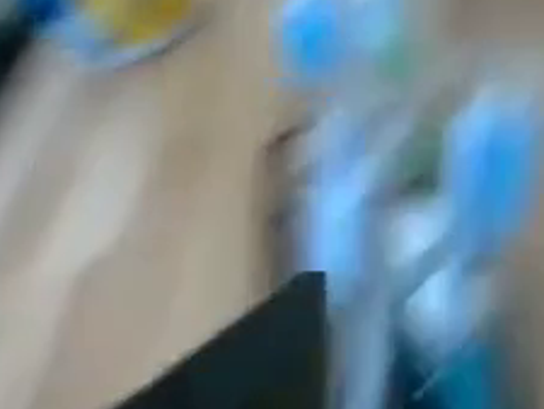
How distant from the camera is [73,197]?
19.84 inches

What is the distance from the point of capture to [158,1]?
556 mm

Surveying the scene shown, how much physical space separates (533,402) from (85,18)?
386mm

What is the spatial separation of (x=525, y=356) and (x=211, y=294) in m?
0.165

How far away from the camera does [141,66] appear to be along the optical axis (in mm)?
586

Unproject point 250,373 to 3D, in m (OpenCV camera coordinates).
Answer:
(-0.002, 0.016, 0.077)

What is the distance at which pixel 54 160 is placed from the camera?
0.536 metres

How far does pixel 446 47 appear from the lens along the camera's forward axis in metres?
0.492

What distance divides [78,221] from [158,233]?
0.185 ft

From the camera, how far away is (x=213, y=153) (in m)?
0.495

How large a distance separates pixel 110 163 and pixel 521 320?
0.286 meters

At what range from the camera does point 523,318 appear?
13.53 inches

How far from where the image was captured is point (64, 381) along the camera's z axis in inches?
15.94

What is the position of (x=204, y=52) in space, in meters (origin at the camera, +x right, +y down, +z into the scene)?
(-0.047, -0.111, 0.580)

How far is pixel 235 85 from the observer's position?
21.22 inches

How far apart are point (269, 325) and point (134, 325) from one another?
337 millimetres

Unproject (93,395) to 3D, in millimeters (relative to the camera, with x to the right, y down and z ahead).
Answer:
(-83, 91, 393)

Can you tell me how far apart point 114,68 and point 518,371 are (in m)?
0.372
